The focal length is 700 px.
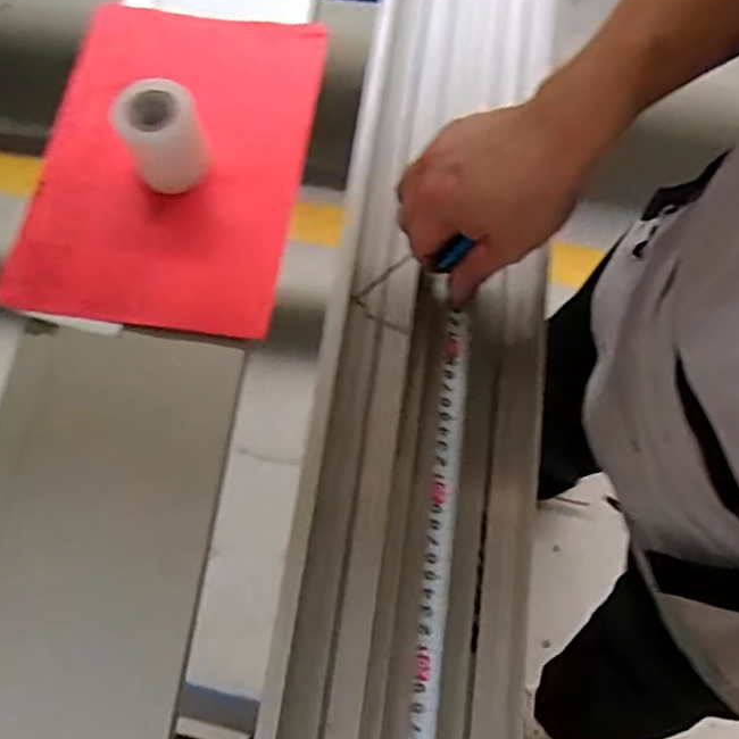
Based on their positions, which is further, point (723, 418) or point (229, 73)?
point (229, 73)

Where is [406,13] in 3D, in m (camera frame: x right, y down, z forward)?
(0.033, -0.320, 0.629)

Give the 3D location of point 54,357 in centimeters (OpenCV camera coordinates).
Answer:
(-23.8, -0.9, 52.8)

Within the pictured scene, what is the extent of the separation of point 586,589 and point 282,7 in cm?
116.0

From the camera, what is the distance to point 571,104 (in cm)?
40.9

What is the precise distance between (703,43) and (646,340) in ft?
0.561

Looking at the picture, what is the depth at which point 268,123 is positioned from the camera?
59.2cm

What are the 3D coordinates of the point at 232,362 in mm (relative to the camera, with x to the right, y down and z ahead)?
(-103, -6, 527)

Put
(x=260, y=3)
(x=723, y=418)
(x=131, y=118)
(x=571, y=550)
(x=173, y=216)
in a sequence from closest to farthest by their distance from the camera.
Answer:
(x=723, y=418) → (x=131, y=118) → (x=173, y=216) → (x=260, y=3) → (x=571, y=550)

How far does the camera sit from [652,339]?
430mm

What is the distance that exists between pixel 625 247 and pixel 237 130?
13.11 inches

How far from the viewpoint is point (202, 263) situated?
0.545m

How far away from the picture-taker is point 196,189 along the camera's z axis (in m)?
0.561

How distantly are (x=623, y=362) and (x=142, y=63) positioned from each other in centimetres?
46.1

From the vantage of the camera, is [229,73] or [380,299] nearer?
[380,299]

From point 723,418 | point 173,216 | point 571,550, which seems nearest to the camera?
point 723,418

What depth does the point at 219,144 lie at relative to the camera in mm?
579

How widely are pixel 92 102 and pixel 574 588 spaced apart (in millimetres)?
1159

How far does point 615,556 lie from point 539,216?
107.2 cm

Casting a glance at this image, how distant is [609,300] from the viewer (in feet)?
1.843

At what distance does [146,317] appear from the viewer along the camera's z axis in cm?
52.2

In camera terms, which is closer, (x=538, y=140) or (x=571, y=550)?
(x=538, y=140)

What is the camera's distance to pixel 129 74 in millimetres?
590
